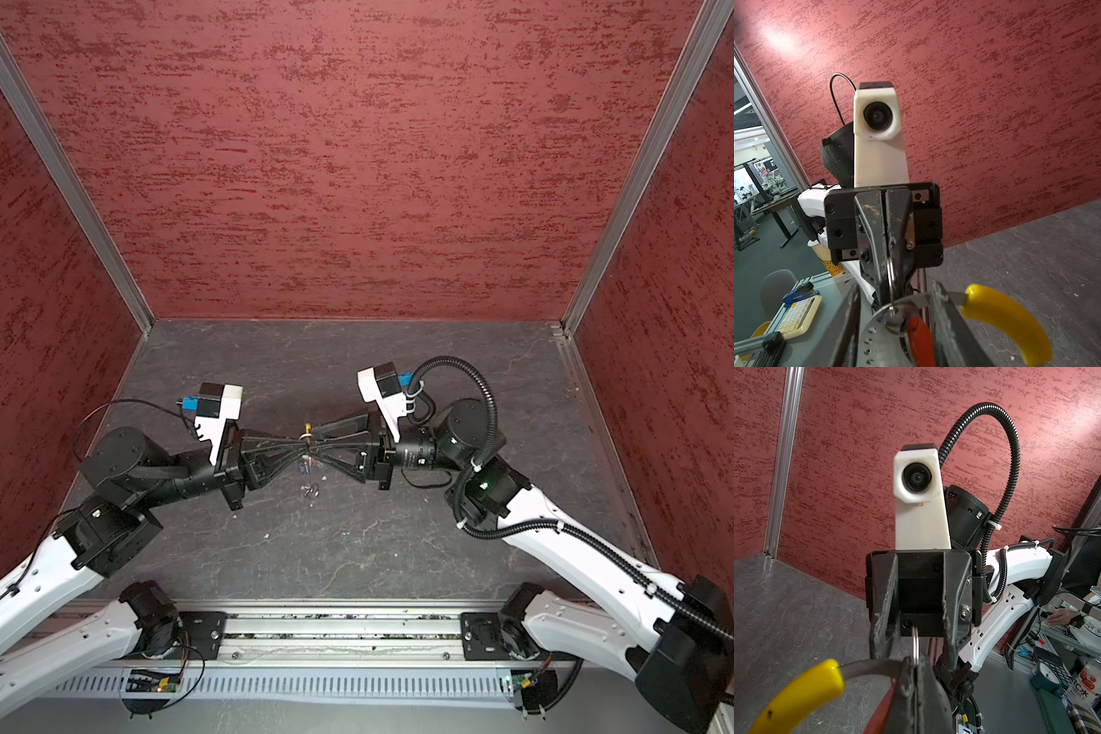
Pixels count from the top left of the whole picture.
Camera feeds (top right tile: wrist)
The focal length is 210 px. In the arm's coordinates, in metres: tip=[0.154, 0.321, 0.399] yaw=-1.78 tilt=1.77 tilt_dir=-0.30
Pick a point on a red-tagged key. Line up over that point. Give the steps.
Red-tagged key: at (917, 336)
Spot straight below the gripper: (893, 302)
Offset right in the picture ≈ 0.004 m
Offset up in the picture ≈ -0.004 m
Picture right, in the arm's axes = (cos(yaw), sin(yaw)) = (cos(-1.78), sin(-1.78)) = (-0.208, -0.978)
Picture up, in the arm's axes = (-sin(yaw), cos(yaw)) = (0.978, -0.208)
Move = offset right · picture right + offset up · picture up = 0.004 · (-0.208, -0.978) + (-0.004) · (0.978, -0.208) = (-0.005, -0.003) m
Target = tip + move = (0.154, 0.321) + (-0.005, -0.003) = (0.149, 0.318) m
Distance to move = √((-0.005)² + (-0.003)²) = 0.006 m
Lined up before moving (within 0.02 m)? 0.006 < 0.02, so yes
